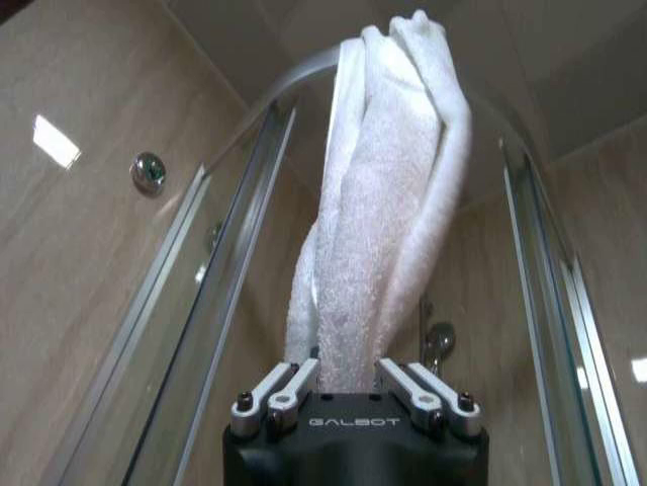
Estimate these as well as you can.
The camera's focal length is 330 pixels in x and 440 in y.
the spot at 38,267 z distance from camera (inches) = 28.5
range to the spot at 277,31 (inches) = 44.0
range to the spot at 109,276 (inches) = 32.6
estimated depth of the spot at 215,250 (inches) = 24.4
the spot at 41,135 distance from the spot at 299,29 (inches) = 29.7
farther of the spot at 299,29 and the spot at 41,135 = spot at 299,29
